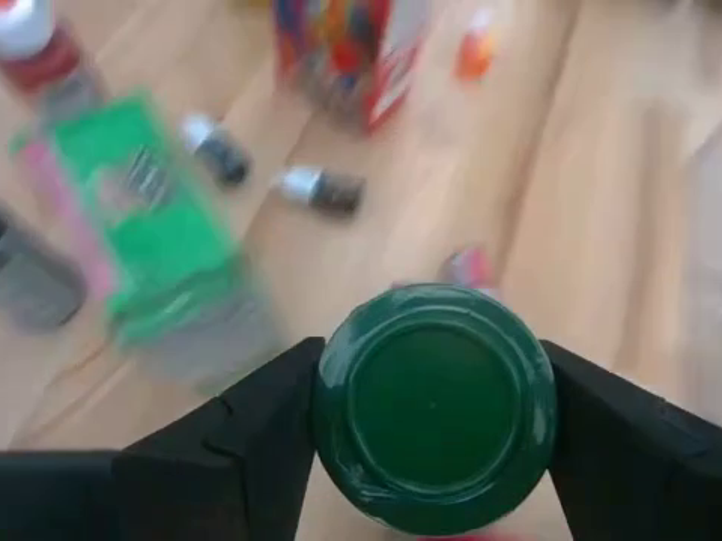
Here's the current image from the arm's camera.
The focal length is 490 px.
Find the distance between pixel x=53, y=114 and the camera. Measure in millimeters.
230 mm
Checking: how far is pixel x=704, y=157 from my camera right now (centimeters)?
30.7 cm
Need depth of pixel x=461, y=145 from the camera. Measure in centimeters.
29.9 cm
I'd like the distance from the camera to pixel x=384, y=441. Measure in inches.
3.4 in
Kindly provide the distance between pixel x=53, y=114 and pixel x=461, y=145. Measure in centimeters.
21.4 cm
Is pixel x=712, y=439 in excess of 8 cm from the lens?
No
